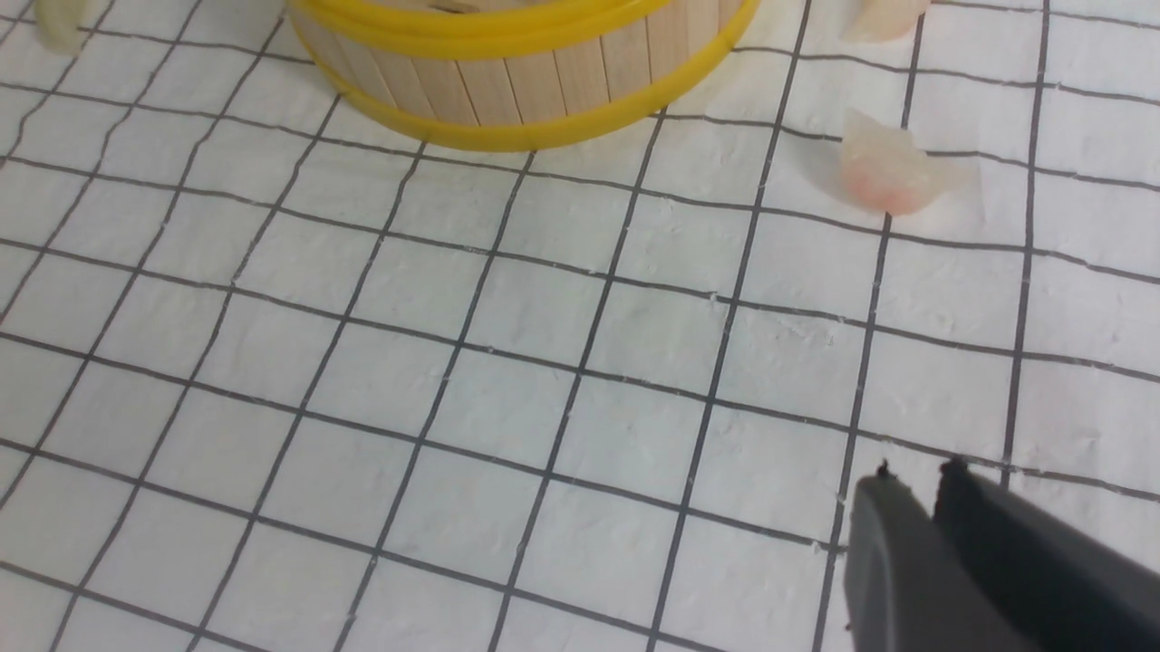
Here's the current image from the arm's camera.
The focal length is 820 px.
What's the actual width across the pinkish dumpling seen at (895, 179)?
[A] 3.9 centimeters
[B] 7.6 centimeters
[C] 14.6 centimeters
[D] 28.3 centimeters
A
